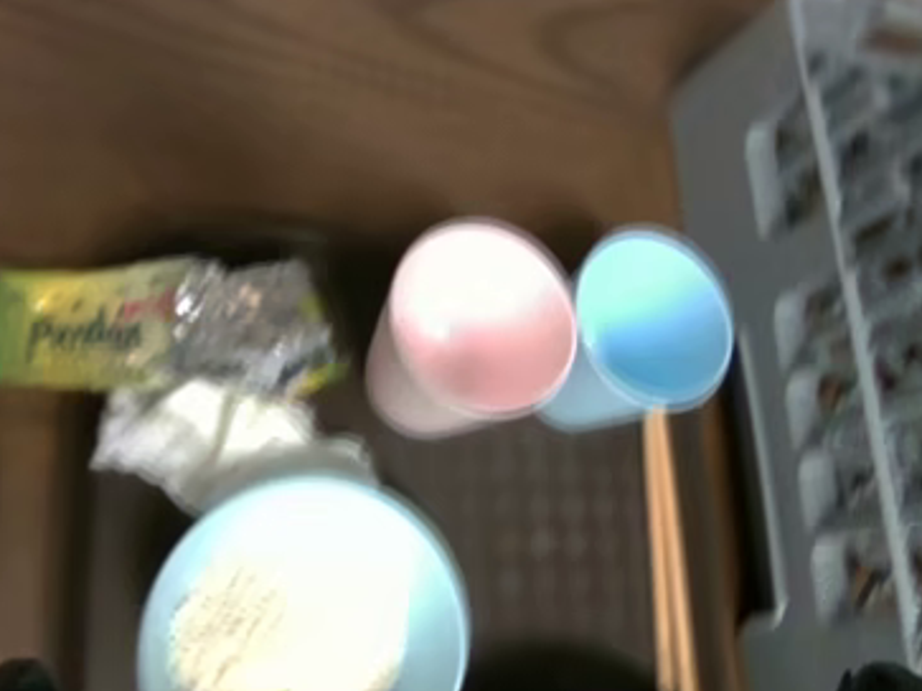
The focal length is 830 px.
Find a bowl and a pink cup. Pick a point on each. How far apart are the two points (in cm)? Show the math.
Bowl: at (306, 519), depth ≈ 32.2 cm
Pink cup: at (468, 364), depth ≈ 34.5 cm
Difference in the image plane ≈ 8.9 cm
Depth difference = 34.5 - 32.2 = 2.3 cm
Total distance = √(difference in the image plane² + depth difference²) = √(8.9² + 2.3²) = 9.2 cm
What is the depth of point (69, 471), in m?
0.330
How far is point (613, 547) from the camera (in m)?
0.403
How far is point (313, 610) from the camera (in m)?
0.332
